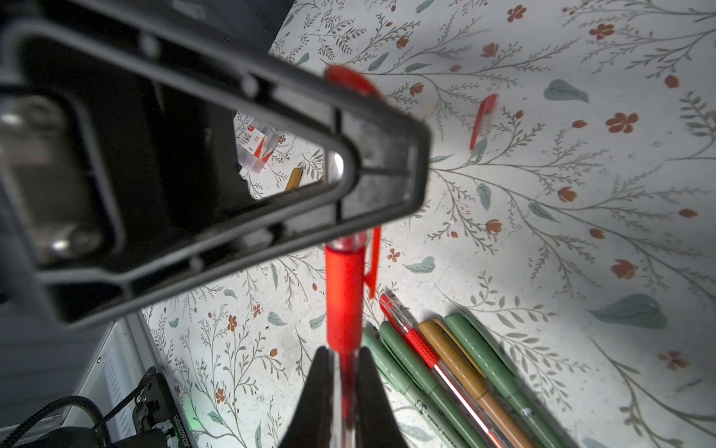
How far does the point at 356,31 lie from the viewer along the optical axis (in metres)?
0.357

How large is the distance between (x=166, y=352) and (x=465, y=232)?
17.69 inches

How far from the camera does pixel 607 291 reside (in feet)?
0.539

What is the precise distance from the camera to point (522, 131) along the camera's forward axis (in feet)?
0.705

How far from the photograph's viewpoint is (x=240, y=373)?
30.0cm

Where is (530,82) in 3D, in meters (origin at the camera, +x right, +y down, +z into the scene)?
(0.163, -0.113, 0.222)

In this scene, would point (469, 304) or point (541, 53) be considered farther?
point (541, 53)

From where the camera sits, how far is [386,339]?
0.215 meters

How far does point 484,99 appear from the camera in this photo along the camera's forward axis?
0.782 ft

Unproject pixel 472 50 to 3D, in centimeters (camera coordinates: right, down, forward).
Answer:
(13.0, -16.2, 25.8)

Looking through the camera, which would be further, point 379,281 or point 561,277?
point 379,281

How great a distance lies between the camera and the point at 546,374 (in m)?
0.169

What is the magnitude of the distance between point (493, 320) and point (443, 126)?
0.562 ft

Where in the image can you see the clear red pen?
[344,294]

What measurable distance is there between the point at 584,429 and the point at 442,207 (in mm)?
162

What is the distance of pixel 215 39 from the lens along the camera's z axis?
3.8 centimetres

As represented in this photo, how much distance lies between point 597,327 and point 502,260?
0.209ft

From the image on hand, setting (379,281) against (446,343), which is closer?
(446,343)
